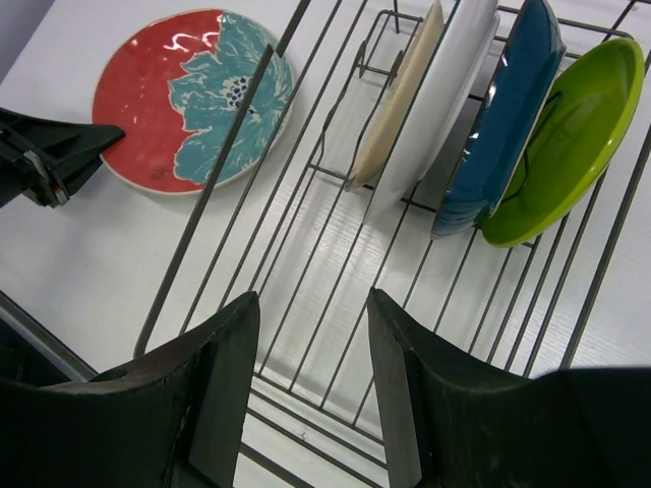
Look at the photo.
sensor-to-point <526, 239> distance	24.9 cm
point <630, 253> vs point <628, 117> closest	point <628, 117>
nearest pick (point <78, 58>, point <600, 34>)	point <600, 34>
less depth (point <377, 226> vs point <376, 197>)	point <376, 197>
